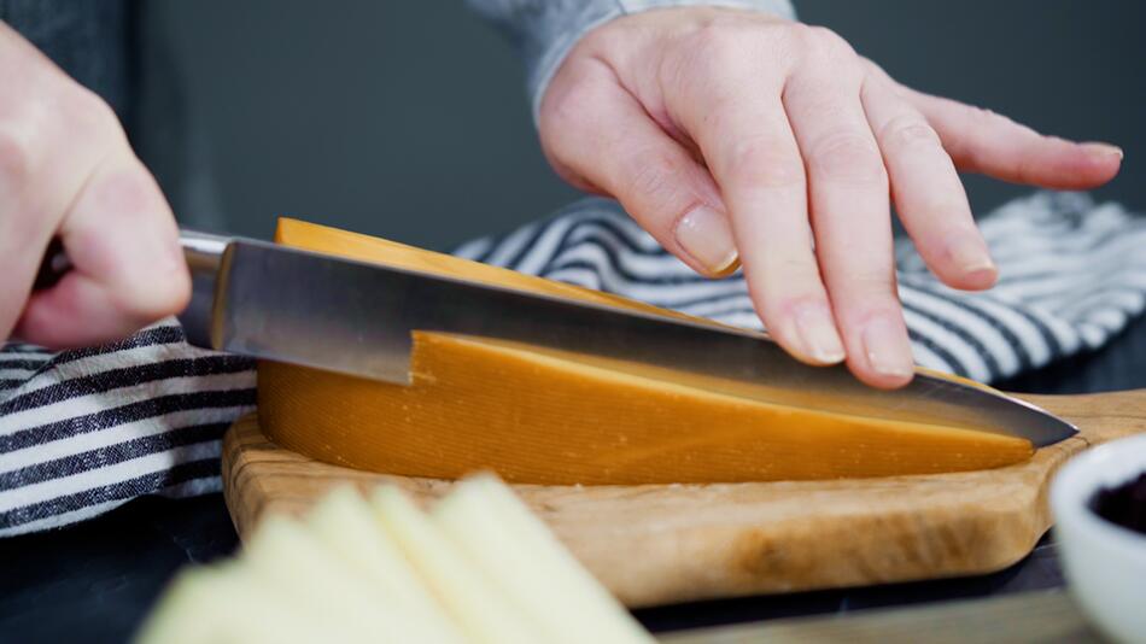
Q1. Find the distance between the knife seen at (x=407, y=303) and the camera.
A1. 39.1 cm

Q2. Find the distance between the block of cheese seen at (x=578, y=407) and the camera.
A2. 39.0 cm

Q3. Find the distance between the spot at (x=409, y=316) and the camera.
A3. 39.2 cm

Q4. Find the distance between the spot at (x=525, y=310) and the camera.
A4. 39.2 cm

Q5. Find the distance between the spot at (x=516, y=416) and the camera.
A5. 39.3 cm

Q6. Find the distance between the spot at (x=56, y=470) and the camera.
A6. 39.9 cm

